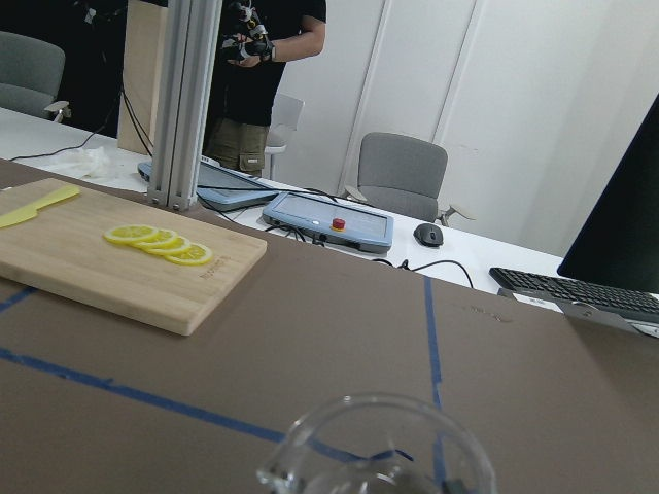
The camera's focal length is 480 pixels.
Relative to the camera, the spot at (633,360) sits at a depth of 0.62m.
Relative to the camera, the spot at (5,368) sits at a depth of 0.35m.
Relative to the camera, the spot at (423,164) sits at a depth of 2.21m.
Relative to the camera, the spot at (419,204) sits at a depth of 2.21m.
